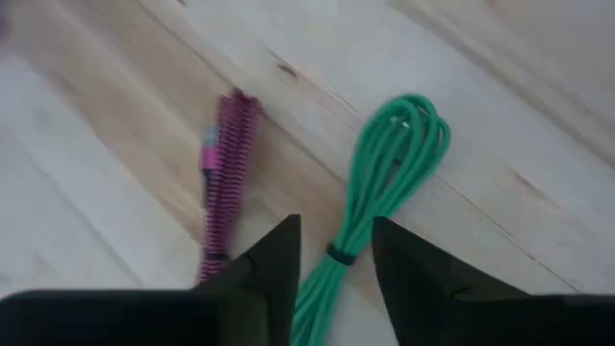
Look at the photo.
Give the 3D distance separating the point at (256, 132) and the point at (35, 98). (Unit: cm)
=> 15.6
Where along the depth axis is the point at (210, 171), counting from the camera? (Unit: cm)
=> 14.8
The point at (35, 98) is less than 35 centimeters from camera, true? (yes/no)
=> Yes
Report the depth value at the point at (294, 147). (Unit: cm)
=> 15.4
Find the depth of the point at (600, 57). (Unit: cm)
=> 12.1
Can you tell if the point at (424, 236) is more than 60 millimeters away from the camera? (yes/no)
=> Yes
